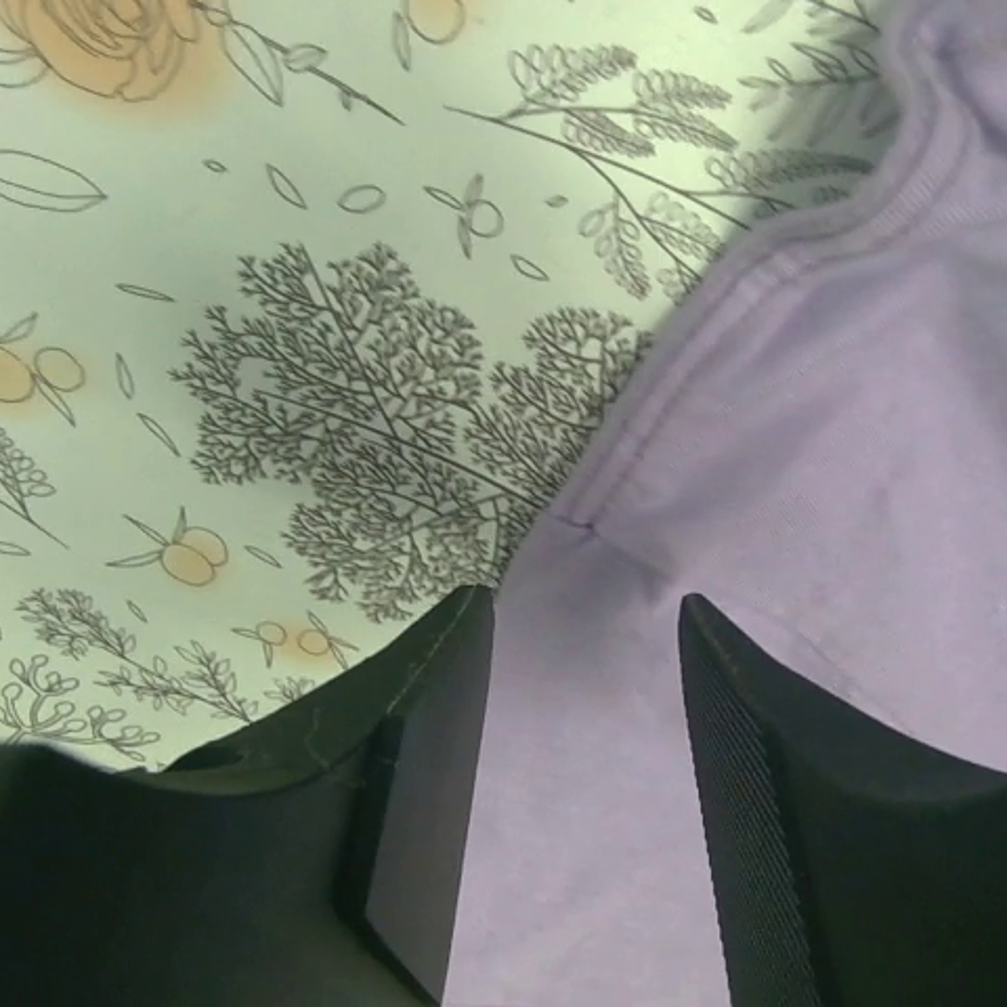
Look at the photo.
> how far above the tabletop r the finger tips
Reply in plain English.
To bring its tips level with the tabletop, the hand must descend 0.020 m.
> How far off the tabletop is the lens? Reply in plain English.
The lens's height over the tabletop is 0.142 m.
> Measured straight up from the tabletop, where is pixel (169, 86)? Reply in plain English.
Measured up from the tabletop, pixel (169, 86) is at 0.000 m.
